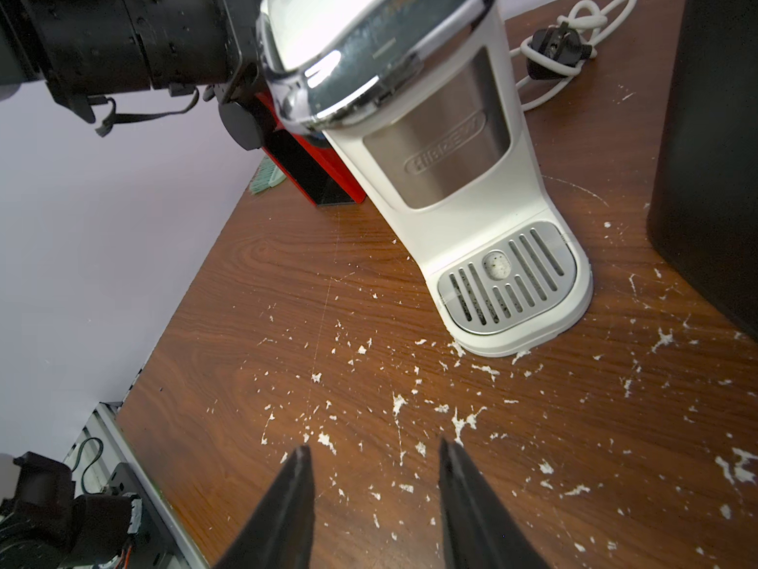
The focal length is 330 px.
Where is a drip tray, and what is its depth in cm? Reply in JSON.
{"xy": [514, 280], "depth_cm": 25.3}
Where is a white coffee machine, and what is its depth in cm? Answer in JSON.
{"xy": [445, 154], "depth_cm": 18.4}
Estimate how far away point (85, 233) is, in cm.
57.9
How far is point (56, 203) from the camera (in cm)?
54.8
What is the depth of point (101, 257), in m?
0.600
